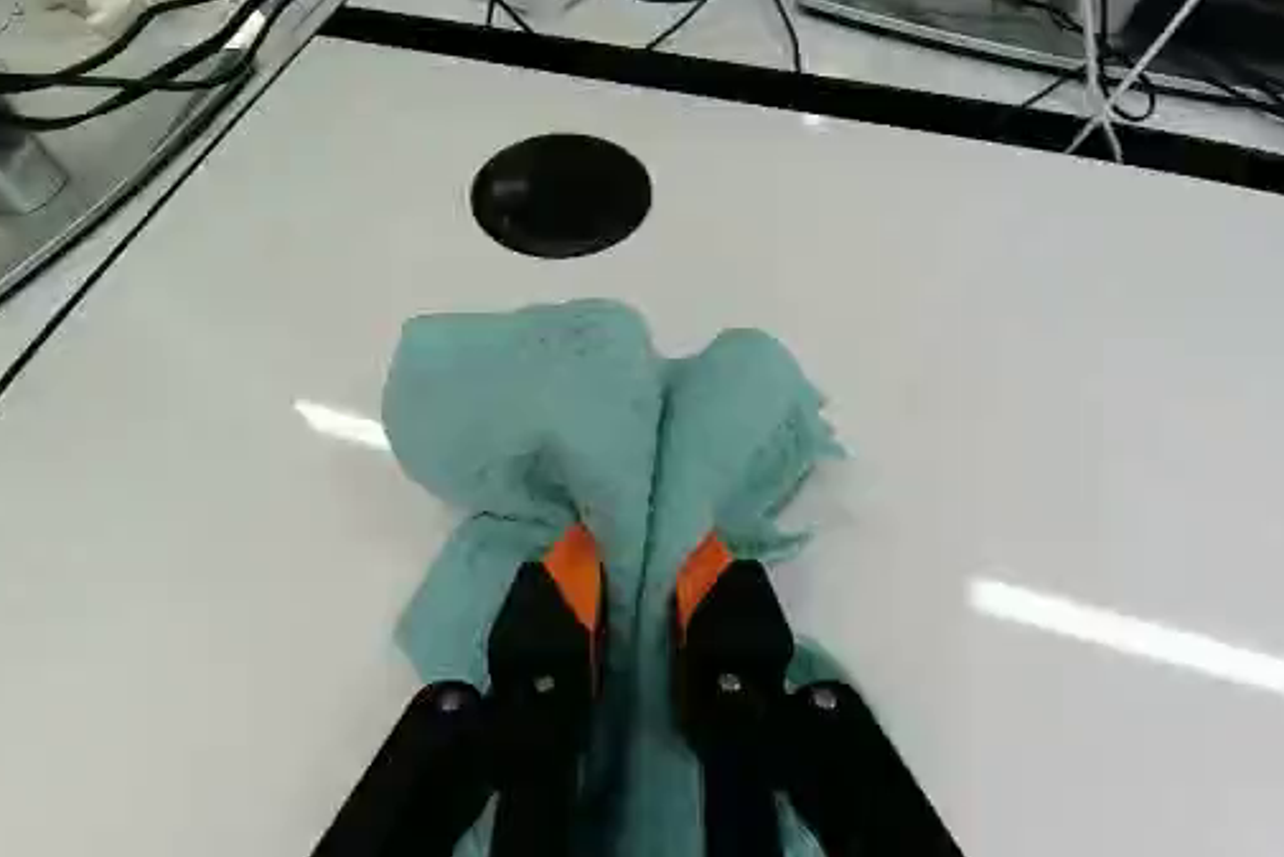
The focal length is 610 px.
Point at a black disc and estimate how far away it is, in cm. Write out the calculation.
Location: (555, 197)
Endpoints: (471, 197), (649, 197)
Span in the image = 649 - 471 = 178 px
Actual span ≈ 8.4 cm
Distance = focal length * actual span / span in the image = 610 * 8.4 / 178 = 28.8 cm
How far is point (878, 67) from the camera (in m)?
0.34
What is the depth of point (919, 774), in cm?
17.1
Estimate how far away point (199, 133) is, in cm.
36.6
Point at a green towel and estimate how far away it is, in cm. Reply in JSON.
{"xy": [606, 456], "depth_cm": 15.2}
